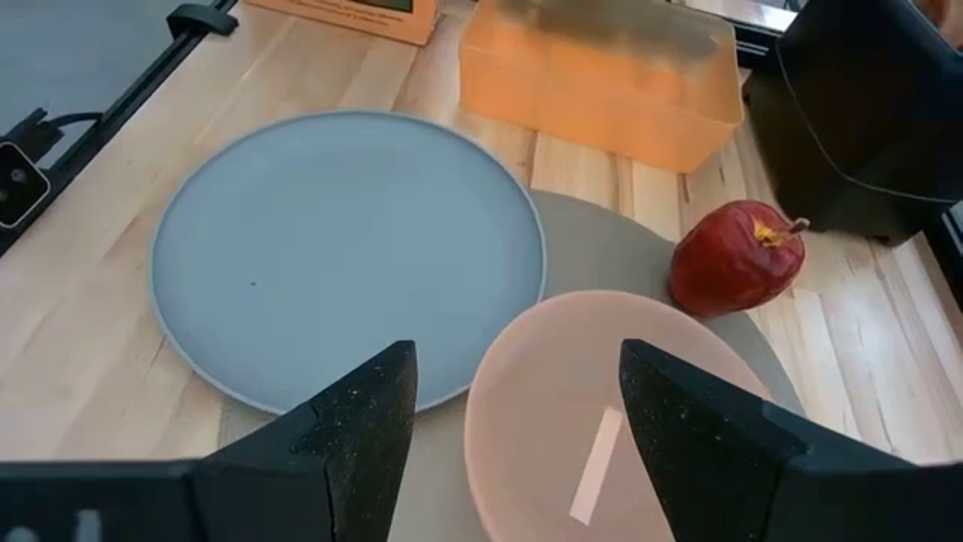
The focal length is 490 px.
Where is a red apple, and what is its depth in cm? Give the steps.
Pixel: (741, 253)
Endpoints: (738, 200), (738, 310)
Span in the image = 310 - 200 = 110 px
True span ~ 7.5 cm
Distance = focal length * true span / span in the image = 490 * 7.5 / 110 = 33.4 cm
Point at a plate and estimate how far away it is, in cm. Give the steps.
Pixel: (349, 240)
Endpoints: (150, 267), (544, 255)
Span in the image = sqrt((544 - 150)**2 + (267 - 255)**2) = 394 px
True span ~ 26.5 cm
Distance = focal length * true span / span in the image = 490 * 26.5 / 394 = 33.0 cm
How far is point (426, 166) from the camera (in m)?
0.405
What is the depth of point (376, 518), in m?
0.078
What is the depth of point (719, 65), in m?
0.493
